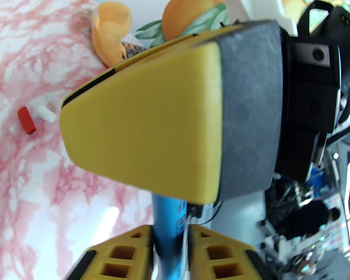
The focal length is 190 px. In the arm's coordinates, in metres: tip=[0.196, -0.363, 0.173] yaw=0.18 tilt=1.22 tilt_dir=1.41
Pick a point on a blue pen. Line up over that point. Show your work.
Blue pen: at (169, 219)
Where the gripper would land: (71, 232)
Gap right in the image ≈ -0.012 m, ignoring height (the point only appears right of the landing spot because of the viewpoint)
Gap up in the image ≈ -0.001 m
Image right, in the arm's axes = (cos(yaw), sin(yaw)) = (cos(0.18), sin(0.18)) = (0.984, 0.179)
Image up, in the arm's axes = (-sin(yaw), cos(yaw)) = (-0.179, 0.984)
Move = gap right · image right + gap up · image up = -0.012 · (0.984, 0.179) + (-0.001) · (-0.179, 0.984) = (-0.012, -0.003) m
Target = tip + move = (0.196, -0.363) + (-0.012, -0.003) = (0.184, -0.366) m
Length of the move = √((-0.012)² + (-0.003)²) = 0.012 m
Lined up to begin with (within 0.02 m)? 0.012 < 0.02, so yes
